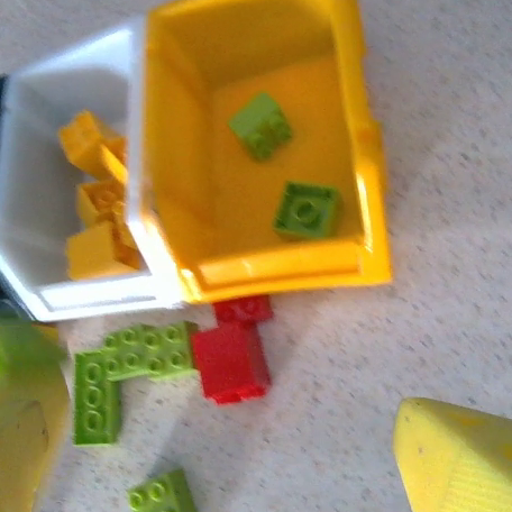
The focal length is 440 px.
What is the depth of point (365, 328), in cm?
24.9
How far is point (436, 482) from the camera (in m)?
0.077
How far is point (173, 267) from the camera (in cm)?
25.1
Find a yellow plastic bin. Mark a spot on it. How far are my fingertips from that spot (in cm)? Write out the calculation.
Where the fingertips would meet: pixel (219, 422), depth: about 9.3 cm
Yellow plastic bin: pixel (225, 44), depth: about 28.9 cm
Forward = object depth - fingertip depth = 28.9 - 9.3 = 19.6 cm
Right of the fingertips: about 0.7 cm
Down from the fingertips: about -17.7 cm
Straight-line distance = sqrt(forward^2 + right^2 + down^2) = sqrt(19.6^2 + 0.7^2 + (-17.7)^2) = 26.4 cm
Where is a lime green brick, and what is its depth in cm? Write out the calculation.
Location: (97, 394)
Edges: (97, 350), (97, 445)
Apparent span = 445 - 350 = 95 px
True span: about 6.2 cm
Distance = focal length * true span / apparent span = 440 * 6.2 / 95 = 28.7 cm
